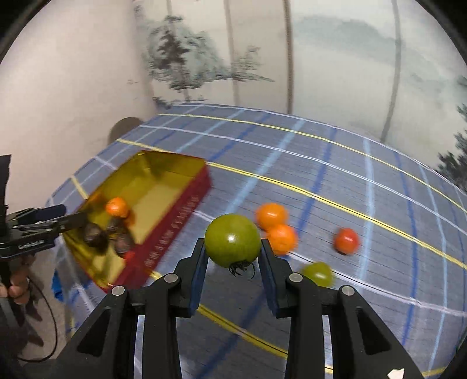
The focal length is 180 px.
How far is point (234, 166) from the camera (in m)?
0.336
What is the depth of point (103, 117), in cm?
122.7
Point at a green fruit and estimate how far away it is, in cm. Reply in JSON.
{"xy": [232, 240], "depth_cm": 9.8}
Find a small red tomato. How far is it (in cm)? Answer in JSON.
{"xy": [346, 241], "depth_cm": 17.8}
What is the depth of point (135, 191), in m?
0.312
